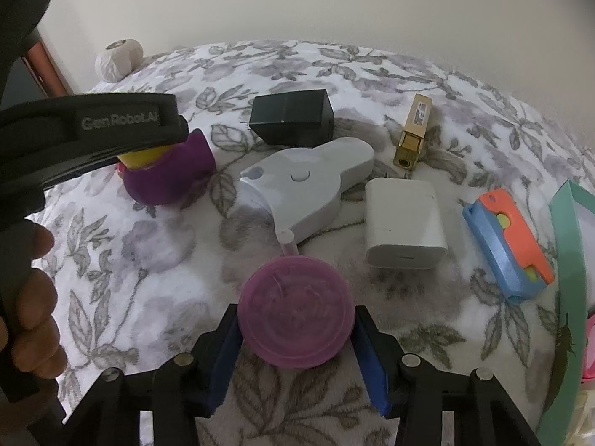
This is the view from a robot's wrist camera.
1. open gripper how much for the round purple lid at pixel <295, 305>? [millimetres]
48 millimetres
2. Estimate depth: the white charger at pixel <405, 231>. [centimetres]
11.3 centimetres
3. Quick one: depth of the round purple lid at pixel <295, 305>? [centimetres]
10.4 centimetres
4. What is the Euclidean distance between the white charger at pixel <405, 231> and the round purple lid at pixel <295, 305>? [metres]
0.060 metres
